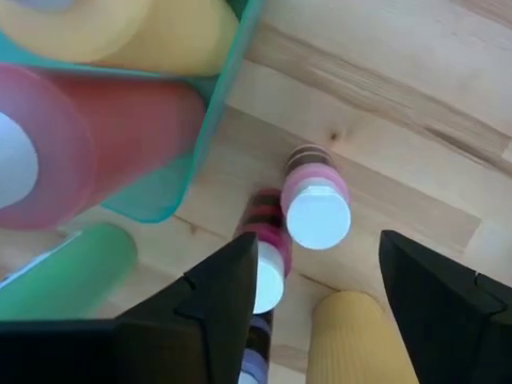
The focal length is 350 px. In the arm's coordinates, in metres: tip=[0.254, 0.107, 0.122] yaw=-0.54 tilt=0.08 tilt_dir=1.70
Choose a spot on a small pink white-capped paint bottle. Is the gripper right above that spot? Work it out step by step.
Small pink white-capped paint bottle: at (315, 195)
Where the gripper would land: (324, 210)
Offset right in the picture ~ -0.004 m
Offset up in the picture ~ 0.006 m
Picture right, in the arm's axes = (cos(yaw), sin(yaw)) = (cos(-0.54), sin(-0.54)) = (0.858, -0.514)
Picture up, in the arm's axes = (-sin(yaw), cos(yaw)) = (0.514, 0.858)
Move = offset right * picture right + offset up * picture up = -0.004 * (0.858, -0.514) + 0.006 * (0.514, 0.858) = (0.000, 0.007) m
New position = tip + move = (0.254, 0.107) + (0.000, 0.007) = (0.254, 0.114) m
Distance to move = sqrt(0.000**2 + 0.007**2) = 0.007 m
Lined up (within 0.02 m)? 0.007 < 0.02, so yes
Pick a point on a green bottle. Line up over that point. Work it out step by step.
Green bottle: at (59, 287)
Where the gripper would land: (324, 210)
Offset right in the picture ~ -0.138 m
Offset up in the picture ~ -0.054 m
Picture right, in the arm's axes = (cos(yaw), sin(yaw)) = (cos(-0.54), sin(-0.54)) = (0.858, -0.514)
Picture up, in the arm's axes = (-sin(yaw), cos(yaw)) = (0.514, 0.858)
Move = offset right * picture right + offset up * picture up = -0.138 * (0.858, -0.514) + (-0.054) * (0.514, 0.858) = (-0.146, 0.025) m
New position = tip + move = (0.254, 0.107) + (-0.146, 0.025) = (0.108, 0.132) m
Distance to move = sqrt((-0.146)**2 + 0.025**2) = 0.148 m
Lined up before the move (within 0.02 m)? 0.148 >= 0.02, so no
